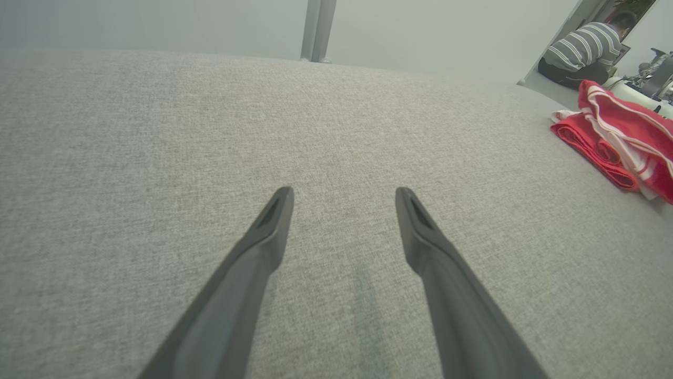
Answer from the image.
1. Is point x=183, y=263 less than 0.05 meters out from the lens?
no
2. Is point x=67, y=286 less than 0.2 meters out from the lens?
yes
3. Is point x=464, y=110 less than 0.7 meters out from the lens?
yes
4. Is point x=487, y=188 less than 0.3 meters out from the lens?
yes
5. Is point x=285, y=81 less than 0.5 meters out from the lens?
yes
